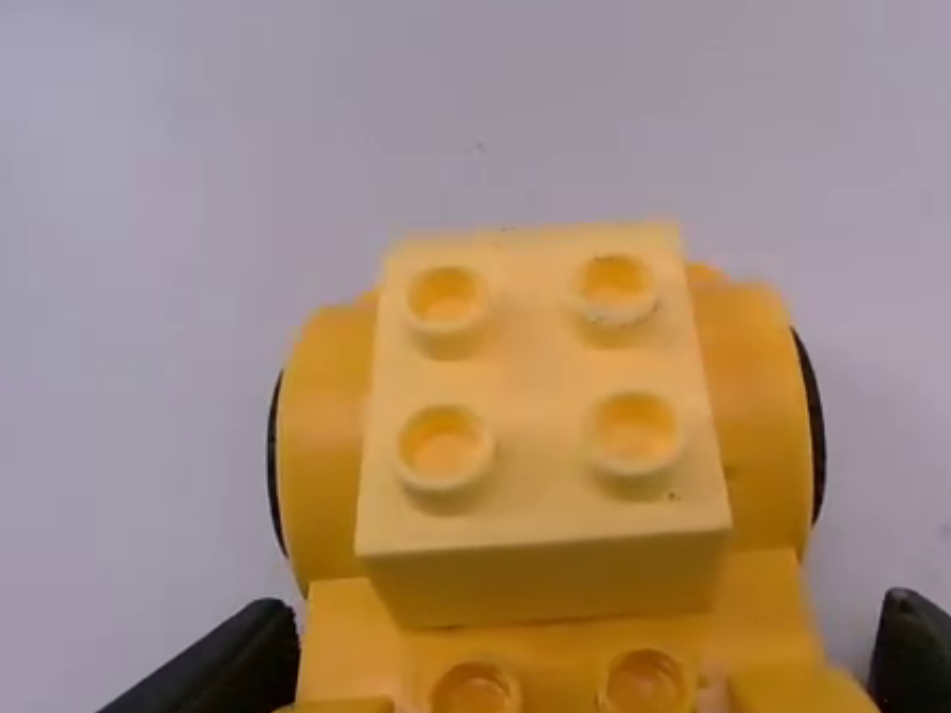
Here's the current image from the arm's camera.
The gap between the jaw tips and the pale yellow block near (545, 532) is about 3.1 centimeters.
